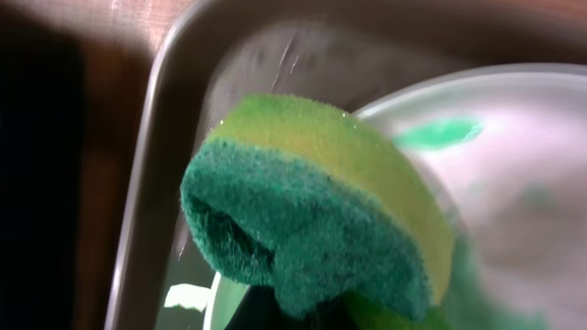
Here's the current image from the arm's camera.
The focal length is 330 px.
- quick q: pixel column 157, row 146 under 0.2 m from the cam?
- Yep.
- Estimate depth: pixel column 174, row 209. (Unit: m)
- 0.125 m.
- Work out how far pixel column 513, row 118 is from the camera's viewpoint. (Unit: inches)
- 4.1 in.
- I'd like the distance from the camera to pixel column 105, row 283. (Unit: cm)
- 13.3 cm.
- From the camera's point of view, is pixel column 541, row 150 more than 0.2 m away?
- Nope.
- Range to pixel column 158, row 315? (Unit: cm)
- 13.3 cm.
